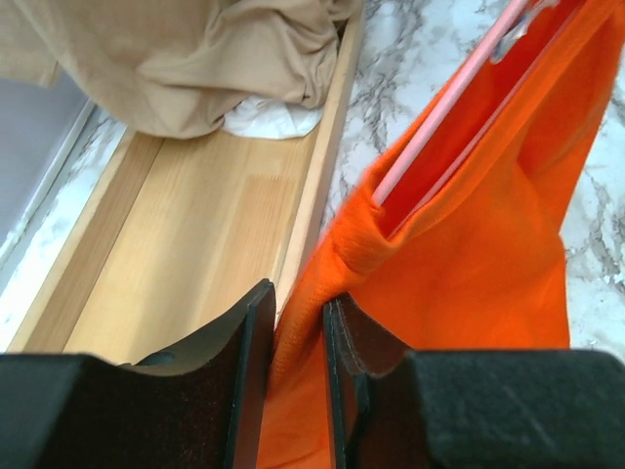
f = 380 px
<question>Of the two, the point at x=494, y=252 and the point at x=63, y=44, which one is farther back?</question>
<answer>The point at x=63, y=44</answer>
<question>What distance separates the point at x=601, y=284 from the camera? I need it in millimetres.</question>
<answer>Approx. 363 mm</answer>
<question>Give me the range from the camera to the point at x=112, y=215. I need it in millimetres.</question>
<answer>Approx. 414 mm</answer>
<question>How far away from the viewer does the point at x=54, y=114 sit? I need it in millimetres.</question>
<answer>Approx. 501 mm</answer>
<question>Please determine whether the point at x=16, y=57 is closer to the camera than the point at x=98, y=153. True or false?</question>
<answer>True</answer>
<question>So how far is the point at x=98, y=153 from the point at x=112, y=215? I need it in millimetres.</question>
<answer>Approx. 134 mm</answer>
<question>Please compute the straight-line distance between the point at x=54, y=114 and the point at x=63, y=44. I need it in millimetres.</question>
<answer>Approx. 212 mm</answer>
